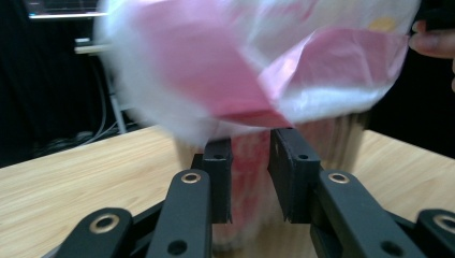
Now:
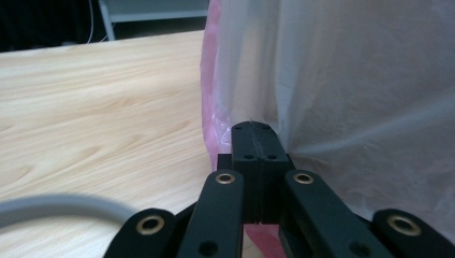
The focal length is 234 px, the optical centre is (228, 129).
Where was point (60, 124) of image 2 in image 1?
[112, 187]
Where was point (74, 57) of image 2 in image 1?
[111, 145]
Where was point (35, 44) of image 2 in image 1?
[56, 137]
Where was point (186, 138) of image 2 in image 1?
hidden
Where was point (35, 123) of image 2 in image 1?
[97, 188]
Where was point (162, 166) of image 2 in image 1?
hidden
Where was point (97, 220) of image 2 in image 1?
hidden
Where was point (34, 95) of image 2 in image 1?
[92, 172]
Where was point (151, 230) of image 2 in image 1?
on the gripper
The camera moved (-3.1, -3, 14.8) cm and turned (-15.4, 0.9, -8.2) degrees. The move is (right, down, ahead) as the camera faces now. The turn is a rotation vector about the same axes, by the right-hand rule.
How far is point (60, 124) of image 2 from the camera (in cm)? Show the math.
In image 1: (112, 187)
Lens distortion: small
With the camera's turn undone = (112, 187) rotated by (15.4, -0.9, 8.2) degrees = (107, 106)
Shift in x = 107 − 60 = 47 px
Pixels from centre = 107 − 228 = -121 px
Depth = (focal length × move right − pixels from centre × move ahead) ÷ shift = (234 × (-3.1) − (-121) × 14.8) ÷ 47 = (-725.4 − (-1790.8)) ÷ 47 = 1065.4 ÷ 47 = 22.7 cm
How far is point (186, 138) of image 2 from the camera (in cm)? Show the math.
In image 1: hidden, so can't triangulate
Depth by eye ≈ 22.2 cm
